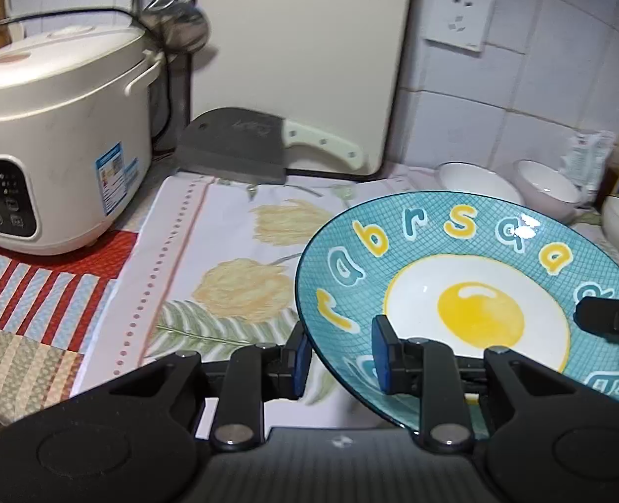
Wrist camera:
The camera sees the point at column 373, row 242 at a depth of 220 millimeters.
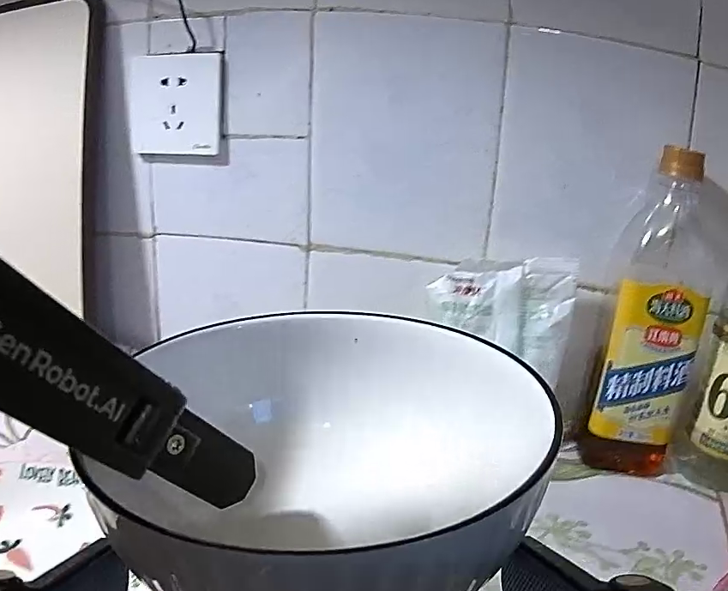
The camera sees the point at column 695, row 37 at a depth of 420 millimeters.
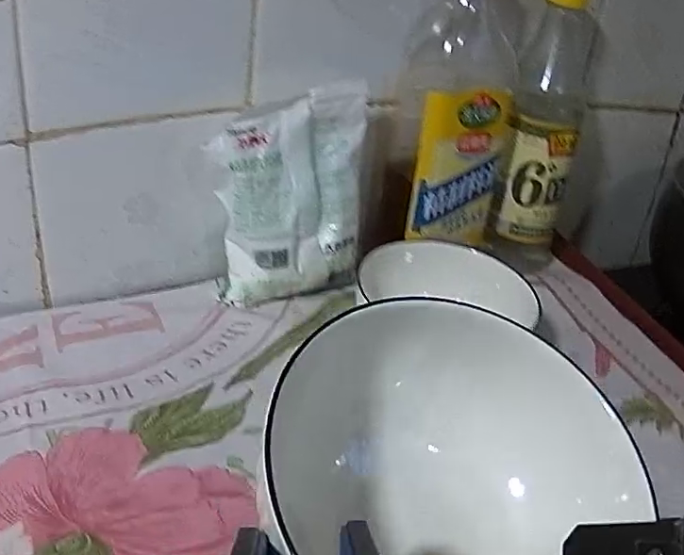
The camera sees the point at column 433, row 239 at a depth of 491 millimeters.
